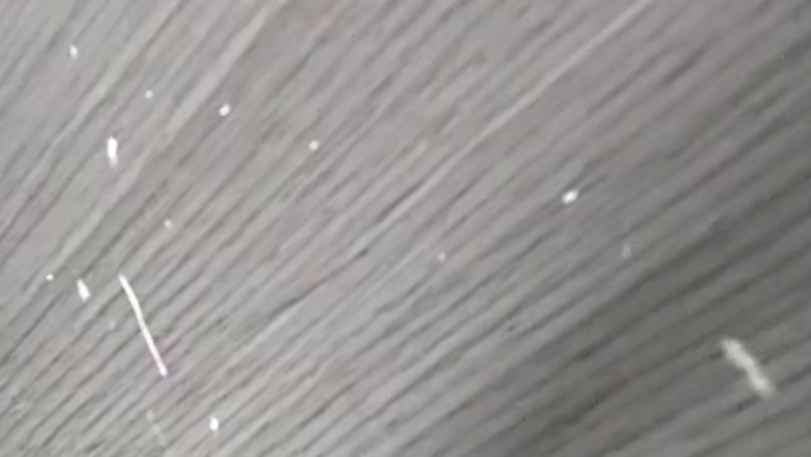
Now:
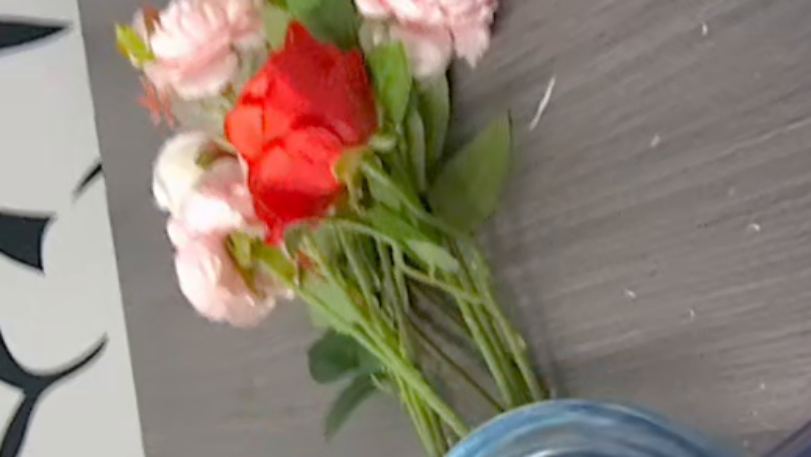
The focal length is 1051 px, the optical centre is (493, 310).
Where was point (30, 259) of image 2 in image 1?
out of view
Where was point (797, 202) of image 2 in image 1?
out of view
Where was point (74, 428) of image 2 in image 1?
out of view
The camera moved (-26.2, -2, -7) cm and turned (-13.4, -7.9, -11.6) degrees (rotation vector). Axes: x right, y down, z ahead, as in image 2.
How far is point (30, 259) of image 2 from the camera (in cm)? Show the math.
Same point in image 1: out of view, so can't triangulate
Depth ≈ 77.3 cm
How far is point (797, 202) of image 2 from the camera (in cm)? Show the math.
Same point in image 1: out of view, so can't triangulate
Depth ≈ 36.0 cm
